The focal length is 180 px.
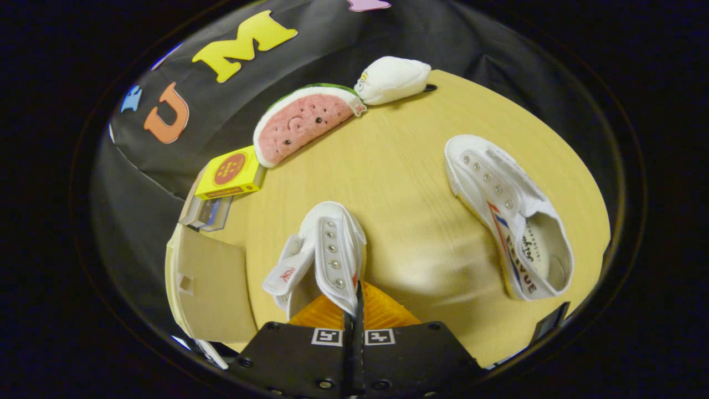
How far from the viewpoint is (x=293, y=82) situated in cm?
45.5

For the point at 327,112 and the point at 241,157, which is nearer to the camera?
the point at 327,112

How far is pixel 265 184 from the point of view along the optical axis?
0.432 metres

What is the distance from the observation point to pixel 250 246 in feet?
1.063

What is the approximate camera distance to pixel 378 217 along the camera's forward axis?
0.241 metres

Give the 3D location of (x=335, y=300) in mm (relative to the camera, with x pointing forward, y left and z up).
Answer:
(100, 16, -74)

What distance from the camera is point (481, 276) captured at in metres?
0.143

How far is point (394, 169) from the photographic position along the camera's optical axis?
275 mm

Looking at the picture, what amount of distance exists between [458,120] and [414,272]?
1.050 feet

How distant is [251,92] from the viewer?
1.410 ft

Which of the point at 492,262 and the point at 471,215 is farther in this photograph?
the point at 471,215

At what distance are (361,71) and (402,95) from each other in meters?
0.313

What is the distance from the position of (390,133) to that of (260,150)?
310 mm

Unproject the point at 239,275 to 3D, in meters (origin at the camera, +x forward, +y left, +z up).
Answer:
(0.266, 0.243, -0.169)

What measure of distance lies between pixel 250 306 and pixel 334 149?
16.71 inches

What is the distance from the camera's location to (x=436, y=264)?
0.573 ft

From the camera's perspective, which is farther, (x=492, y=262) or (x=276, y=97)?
(x=276, y=97)
